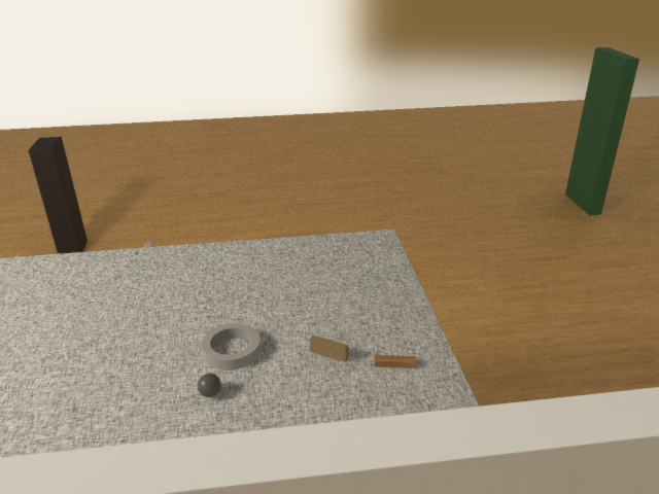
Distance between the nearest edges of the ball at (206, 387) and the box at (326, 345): 17.6 centimeters
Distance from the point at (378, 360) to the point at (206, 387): 30.2 centimeters
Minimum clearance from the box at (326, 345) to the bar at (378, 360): 4.7 centimeters
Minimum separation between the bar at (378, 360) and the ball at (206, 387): 26.9 centimeters
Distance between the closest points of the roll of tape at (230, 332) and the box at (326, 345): 9.2 centimeters
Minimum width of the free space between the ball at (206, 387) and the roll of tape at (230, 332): 4.0 centimeters
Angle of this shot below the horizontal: 30 degrees
